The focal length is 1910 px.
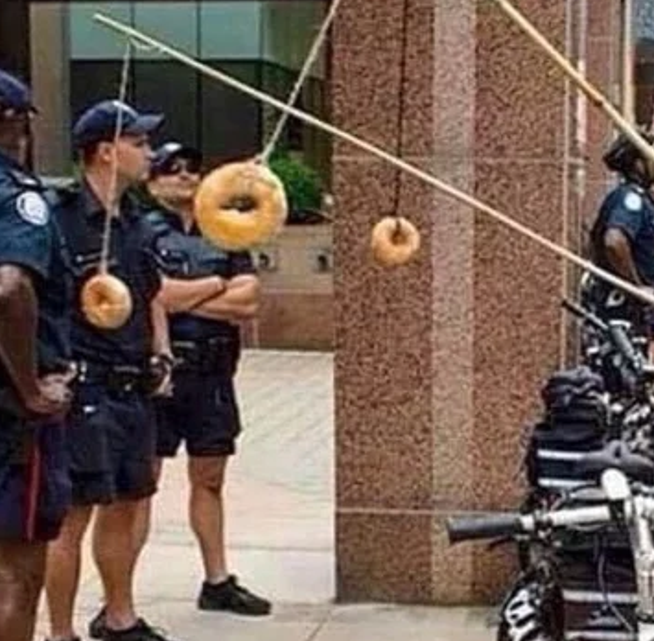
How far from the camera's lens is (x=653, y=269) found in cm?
995

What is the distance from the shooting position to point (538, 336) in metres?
7.30

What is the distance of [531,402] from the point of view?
728 cm

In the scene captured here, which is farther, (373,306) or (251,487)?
(251,487)

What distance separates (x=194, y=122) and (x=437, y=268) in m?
16.3

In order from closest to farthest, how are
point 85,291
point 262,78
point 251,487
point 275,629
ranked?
1. point 85,291
2. point 275,629
3. point 251,487
4. point 262,78

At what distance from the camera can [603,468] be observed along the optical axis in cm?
457

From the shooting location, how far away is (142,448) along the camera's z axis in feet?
21.2

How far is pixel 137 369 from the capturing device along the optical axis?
6391 millimetres

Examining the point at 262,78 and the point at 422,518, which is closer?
the point at 422,518

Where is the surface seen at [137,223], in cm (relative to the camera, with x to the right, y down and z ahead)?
(-63, -32, 639)

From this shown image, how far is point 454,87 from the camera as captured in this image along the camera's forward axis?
730 centimetres

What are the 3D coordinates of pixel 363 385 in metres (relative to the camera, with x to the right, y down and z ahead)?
(0.14, 0.25, 7.36)

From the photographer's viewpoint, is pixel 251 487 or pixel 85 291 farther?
pixel 251 487

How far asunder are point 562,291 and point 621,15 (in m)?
11.3

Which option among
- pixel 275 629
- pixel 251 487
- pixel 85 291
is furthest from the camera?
pixel 251 487

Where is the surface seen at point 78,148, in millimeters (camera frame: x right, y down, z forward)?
(-796, -550, 6199)

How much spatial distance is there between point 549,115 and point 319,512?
306 cm

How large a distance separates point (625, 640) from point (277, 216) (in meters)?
1.19

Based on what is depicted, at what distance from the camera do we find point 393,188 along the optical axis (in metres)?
7.28

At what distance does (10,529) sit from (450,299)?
2.59 metres

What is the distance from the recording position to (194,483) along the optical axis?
23.5 ft

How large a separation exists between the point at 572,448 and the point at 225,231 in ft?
7.32
